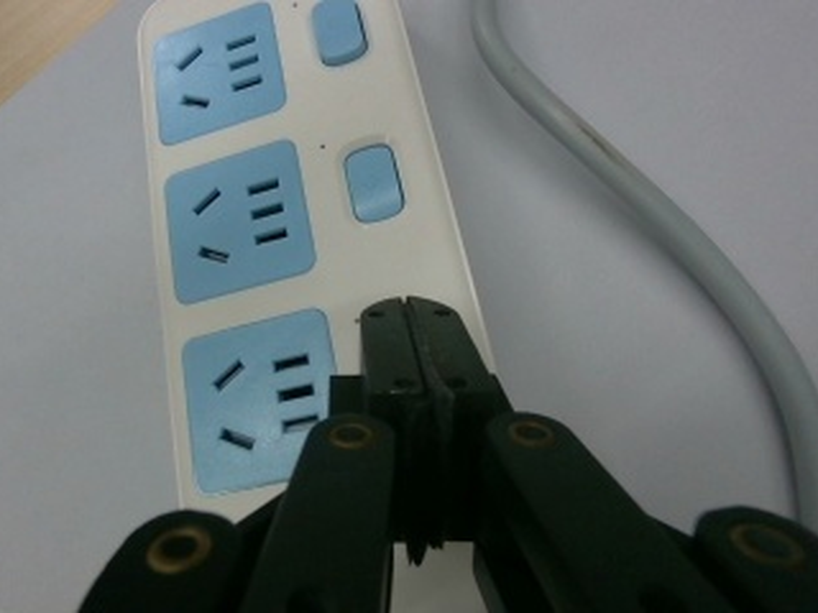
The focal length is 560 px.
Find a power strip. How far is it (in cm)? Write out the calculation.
Position in the image: (305, 243)
Edges: (159, 263), (459, 234)
Size in the image = √((459 − 159)² + (263 − 234)²) = 301 px
True size ≈ 7.0 cm
Depth = focal length × true size ÷ size in the image = 560 × 7.0 ÷ 301 = 13.0 cm
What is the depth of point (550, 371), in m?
0.133
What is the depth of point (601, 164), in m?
0.132
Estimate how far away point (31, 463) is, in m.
0.159
